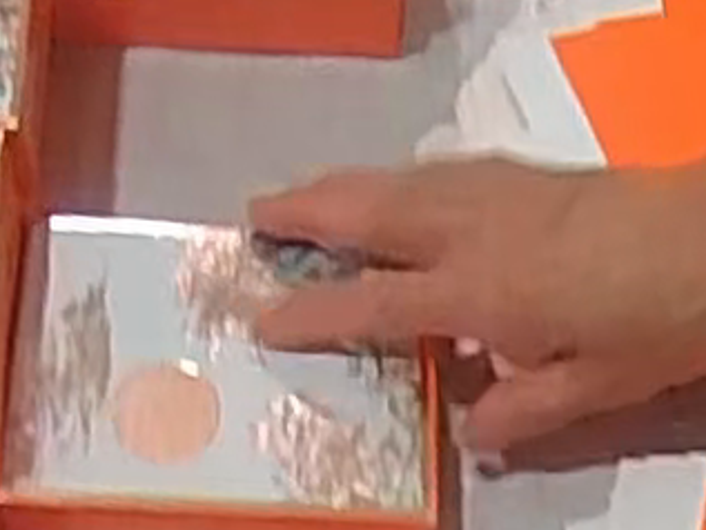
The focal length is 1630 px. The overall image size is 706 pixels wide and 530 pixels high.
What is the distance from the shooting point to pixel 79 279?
51.2cm

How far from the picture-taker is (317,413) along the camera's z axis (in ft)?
1.634

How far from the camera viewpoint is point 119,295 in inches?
20.13

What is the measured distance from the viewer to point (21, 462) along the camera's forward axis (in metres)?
0.484

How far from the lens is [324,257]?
51.6cm

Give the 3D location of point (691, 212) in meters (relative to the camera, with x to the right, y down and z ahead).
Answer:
(0.091, -0.015, 0.456)

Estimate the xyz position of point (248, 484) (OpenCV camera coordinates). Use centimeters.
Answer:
(-3.1, 6.5, 48.5)

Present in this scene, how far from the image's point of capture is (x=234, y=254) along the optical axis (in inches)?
20.65

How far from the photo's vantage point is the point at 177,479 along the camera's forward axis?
1.586 ft

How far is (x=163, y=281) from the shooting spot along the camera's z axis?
0.517m

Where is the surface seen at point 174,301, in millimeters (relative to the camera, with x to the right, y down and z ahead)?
(-56, 12, 514)

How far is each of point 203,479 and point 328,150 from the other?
0.172 metres

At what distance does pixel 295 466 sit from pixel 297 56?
186 millimetres

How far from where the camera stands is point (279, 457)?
49.0 centimetres

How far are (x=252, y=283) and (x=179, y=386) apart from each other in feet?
0.143

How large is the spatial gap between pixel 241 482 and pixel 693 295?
0.140 meters

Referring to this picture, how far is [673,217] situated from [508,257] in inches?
1.90
